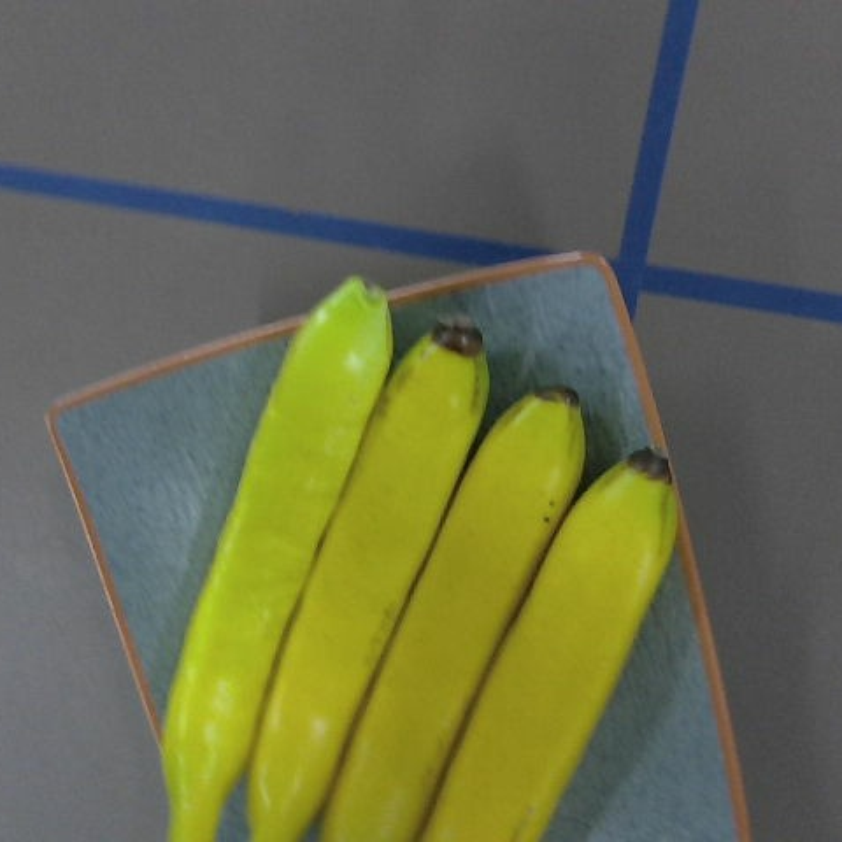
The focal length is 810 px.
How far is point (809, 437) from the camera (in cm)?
30.5
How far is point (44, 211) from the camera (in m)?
0.35
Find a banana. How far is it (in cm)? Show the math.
Location: (570, 639)
Opposite edges: (509, 632), (616, 680)
Apparent size = √((616 - 509)² + (680 - 632)²) = 117 px
Actual size ≈ 3.6 cm
Distance from the camera = focal length × actual size / apparent size = 810 × 3.6 / 117 = 24.9 cm
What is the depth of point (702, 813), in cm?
27.9
